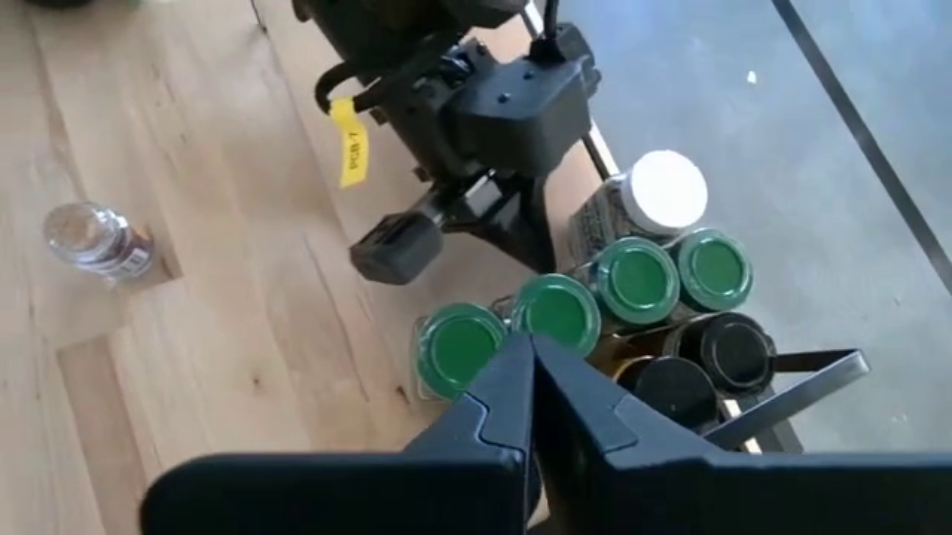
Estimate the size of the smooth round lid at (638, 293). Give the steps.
True size ≈ 4.4 cm
Edge pixels: (638, 238), (638, 324)
Size in the image = 324 - 238 = 86 px
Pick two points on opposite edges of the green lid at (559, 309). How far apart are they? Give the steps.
True size ≈ 4.3 cm
Edge pixels: (517, 294), (600, 325)
Size in the image = √((600 - 517)² + (325 - 294)²) = 89 px
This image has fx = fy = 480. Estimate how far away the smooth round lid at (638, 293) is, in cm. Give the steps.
Depth = focal length · true size / size in the image = 480 · 4.4 / 86 = 24.6 cm
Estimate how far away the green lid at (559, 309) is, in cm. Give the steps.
Depth = focal length · true size / size in the image = 480 · 4.3 / 89 = 23.2 cm
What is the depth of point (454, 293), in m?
0.331
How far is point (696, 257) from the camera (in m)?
0.249
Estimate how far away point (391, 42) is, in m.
0.221
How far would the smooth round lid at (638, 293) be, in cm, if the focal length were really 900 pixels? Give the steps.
Depth = focal length · true size / size in the image = 900 · 4.4 / 86 = 46.0 cm
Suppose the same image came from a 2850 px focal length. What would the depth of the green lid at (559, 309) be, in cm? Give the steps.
Depth = focal length · true size / size in the image = 2850 · 4.3 / 89 = 137.7 cm
